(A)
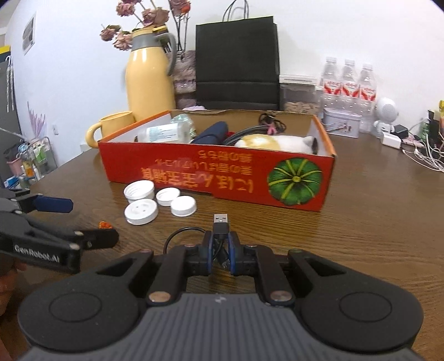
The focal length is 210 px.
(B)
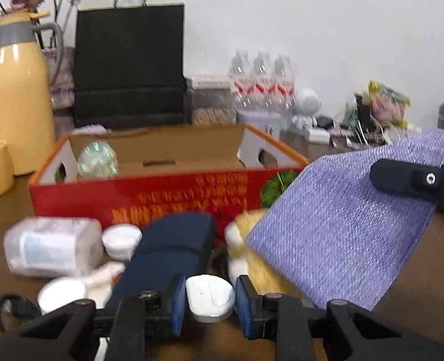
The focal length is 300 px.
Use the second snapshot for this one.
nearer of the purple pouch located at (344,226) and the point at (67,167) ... purple pouch located at (344,226)
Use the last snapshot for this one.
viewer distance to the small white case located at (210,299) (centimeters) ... 12.8
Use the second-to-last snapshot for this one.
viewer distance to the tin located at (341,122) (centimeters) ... 46.4
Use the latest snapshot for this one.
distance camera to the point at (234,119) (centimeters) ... 74.4
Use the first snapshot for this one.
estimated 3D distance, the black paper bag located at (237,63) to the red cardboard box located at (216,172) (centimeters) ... 43.7
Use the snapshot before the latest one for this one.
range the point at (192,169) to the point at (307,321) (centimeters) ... 21.2
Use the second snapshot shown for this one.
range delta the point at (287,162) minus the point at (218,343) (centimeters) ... 21.1
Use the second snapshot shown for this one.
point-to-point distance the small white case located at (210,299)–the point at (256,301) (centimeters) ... 2.9
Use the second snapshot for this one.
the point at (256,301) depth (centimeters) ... 10.7
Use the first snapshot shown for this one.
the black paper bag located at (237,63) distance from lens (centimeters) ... 51.5
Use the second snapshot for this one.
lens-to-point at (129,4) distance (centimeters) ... 64.4
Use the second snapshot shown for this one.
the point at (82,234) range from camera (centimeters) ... 23.3
